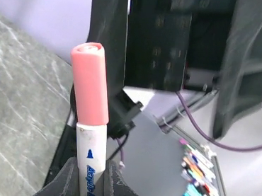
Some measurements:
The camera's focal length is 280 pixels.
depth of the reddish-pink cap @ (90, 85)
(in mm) 101 millimeters
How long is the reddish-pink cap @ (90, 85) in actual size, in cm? 3 centimeters
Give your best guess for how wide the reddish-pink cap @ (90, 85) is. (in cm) 1 centimeter
